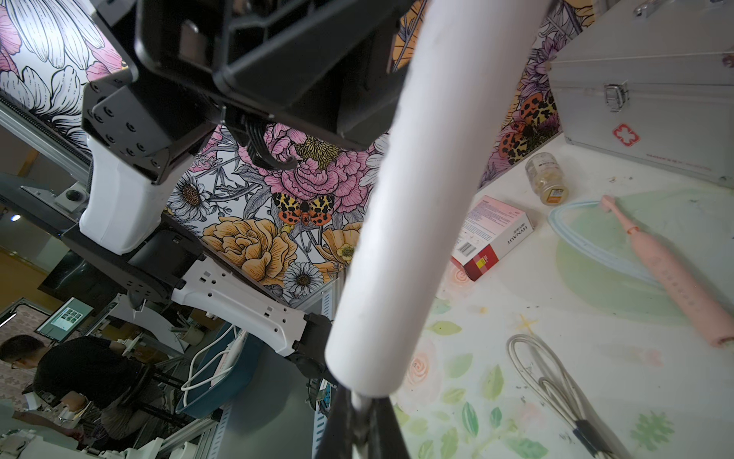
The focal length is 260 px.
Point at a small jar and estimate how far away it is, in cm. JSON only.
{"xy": [546, 179], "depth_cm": 43.0}
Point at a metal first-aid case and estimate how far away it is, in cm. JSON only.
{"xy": [643, 91], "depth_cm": 32.3}
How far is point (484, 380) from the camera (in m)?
0.352
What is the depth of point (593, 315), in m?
0.318
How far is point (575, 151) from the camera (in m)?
0.481
